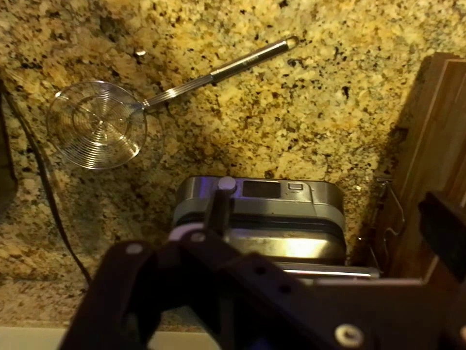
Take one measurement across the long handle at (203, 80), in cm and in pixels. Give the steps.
Real size ~ 25.7 cm
Opposite edges: (144, 107), (297, 39)
Size in the image = sqrt((297 - 144)**2 + (107 - 39)**2) = 167 px
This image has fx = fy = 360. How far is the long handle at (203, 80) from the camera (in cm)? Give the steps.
Depth = focal length * real size / size in the image = 360 * 25.7 / 167 = 55.4 cm
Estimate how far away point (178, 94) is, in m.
0.540
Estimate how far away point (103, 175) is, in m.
0.648
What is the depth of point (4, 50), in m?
0.526
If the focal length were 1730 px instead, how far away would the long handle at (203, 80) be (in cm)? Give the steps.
Depth = focal length * real size / size in the image = 1730 * 25.7 / 167 = 266.2 cm
